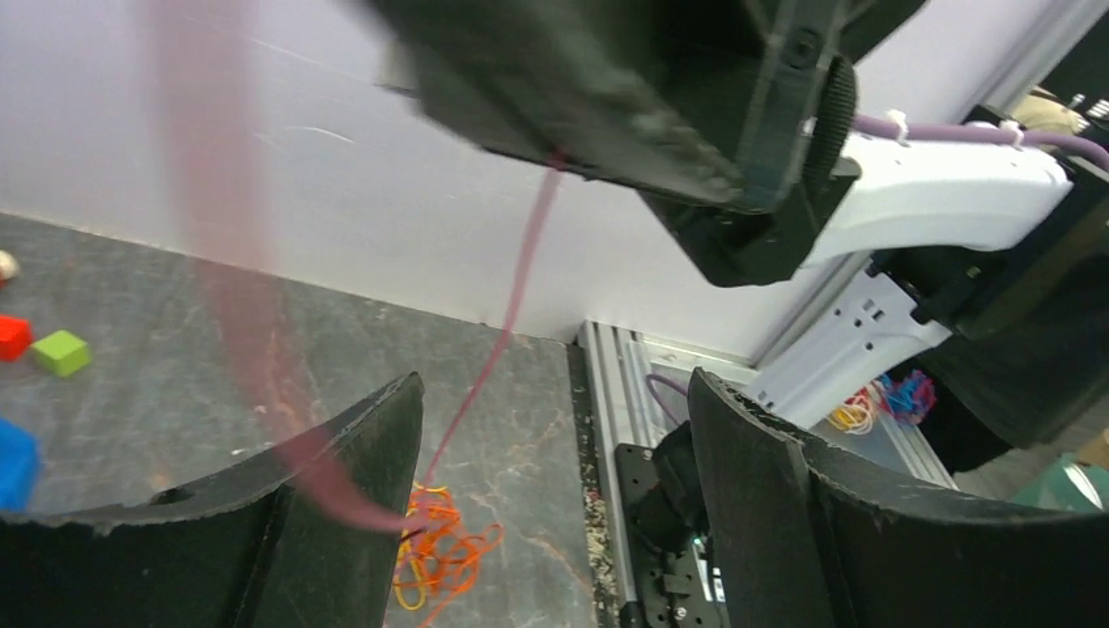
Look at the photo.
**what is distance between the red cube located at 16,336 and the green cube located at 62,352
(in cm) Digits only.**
3.8

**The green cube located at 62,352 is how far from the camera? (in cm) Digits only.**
46.0

